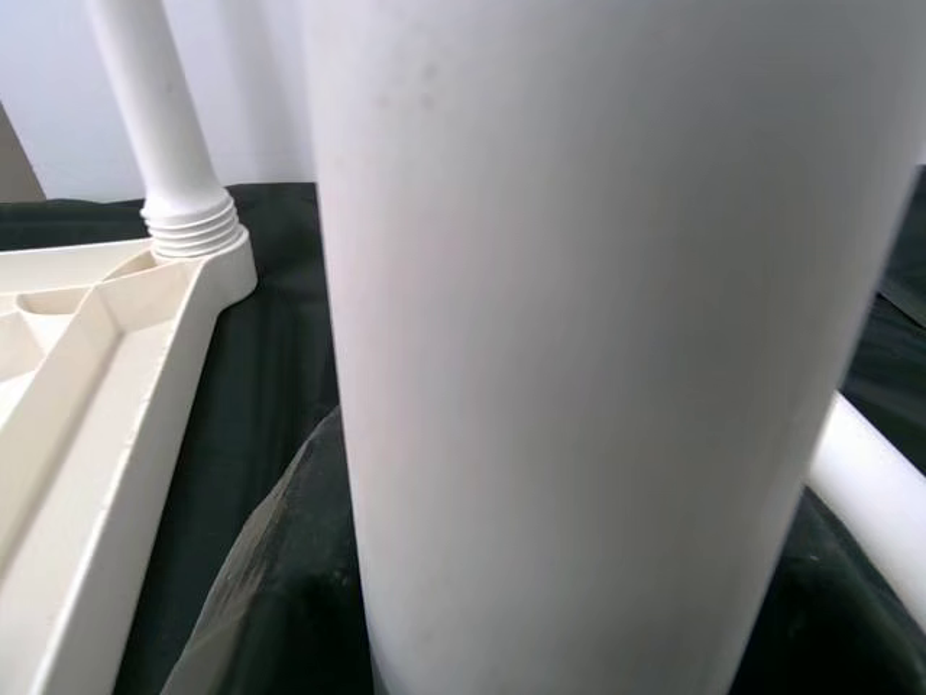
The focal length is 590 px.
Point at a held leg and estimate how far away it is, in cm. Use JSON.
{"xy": [579, 333], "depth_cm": 4.5}
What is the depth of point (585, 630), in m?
0.054
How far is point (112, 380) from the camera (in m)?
0.279
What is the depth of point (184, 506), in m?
0.205
